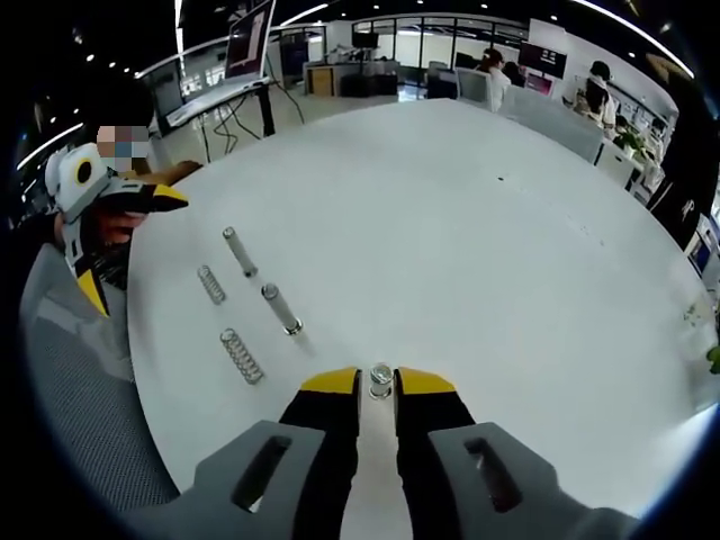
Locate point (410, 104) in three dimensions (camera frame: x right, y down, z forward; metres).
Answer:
(0.148, -0.583, 0.698)

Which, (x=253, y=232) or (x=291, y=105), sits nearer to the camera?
(x=253, y=232)

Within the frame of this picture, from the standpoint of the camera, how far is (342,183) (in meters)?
0.333

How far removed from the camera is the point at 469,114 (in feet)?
2.170

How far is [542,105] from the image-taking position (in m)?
0.595

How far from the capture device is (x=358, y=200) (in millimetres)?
303

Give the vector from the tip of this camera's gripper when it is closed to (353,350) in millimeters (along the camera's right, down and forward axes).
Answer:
(-15, 3, 53)

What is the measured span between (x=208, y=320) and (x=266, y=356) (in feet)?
0.259

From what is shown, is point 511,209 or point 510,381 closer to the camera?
point 510,381

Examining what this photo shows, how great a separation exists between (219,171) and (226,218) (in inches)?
7.97

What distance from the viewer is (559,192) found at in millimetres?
349

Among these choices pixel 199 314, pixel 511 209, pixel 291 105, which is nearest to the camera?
pixel 199 314

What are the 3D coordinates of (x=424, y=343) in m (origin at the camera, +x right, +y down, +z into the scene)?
(0.045, 0.061, 0.180)

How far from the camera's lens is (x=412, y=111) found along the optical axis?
616mm

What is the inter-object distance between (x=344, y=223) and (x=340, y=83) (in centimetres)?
477.2

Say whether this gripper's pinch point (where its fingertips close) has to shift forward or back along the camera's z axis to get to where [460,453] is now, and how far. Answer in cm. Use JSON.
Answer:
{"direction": "back", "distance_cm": 8.0}

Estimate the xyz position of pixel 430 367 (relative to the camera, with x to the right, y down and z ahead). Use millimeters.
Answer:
(47, 76, 167)

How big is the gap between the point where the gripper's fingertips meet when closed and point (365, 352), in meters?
0.052

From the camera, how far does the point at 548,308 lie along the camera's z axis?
0.633 ft

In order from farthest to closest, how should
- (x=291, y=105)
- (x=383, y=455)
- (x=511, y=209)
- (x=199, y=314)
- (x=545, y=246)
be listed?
(x=291, y=105)
(x=511, y=209)
(x=545, y=246)
(x=199, y=314)
(x=383, y=455)

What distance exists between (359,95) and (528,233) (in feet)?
15.469

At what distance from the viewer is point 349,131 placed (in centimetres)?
49.0

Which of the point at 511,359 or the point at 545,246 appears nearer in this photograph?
the point at 511,359

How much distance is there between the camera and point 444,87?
9.206ft

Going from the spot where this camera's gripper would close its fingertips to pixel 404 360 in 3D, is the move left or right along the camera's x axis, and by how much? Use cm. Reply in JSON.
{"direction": "right", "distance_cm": 2.3}

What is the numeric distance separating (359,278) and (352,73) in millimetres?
4853

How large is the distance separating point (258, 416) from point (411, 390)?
0.432ft
